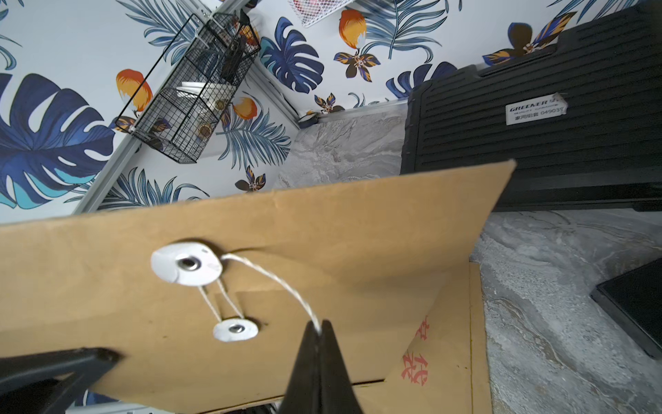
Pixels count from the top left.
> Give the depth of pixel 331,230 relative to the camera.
About 3.5in.
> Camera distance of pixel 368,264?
About 4.1in.
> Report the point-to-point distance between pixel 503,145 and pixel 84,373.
About 19.9in.
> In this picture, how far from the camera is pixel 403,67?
About 22.9in.
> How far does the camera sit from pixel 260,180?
About 33.7in.
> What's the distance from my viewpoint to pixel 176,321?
About 4.7in.
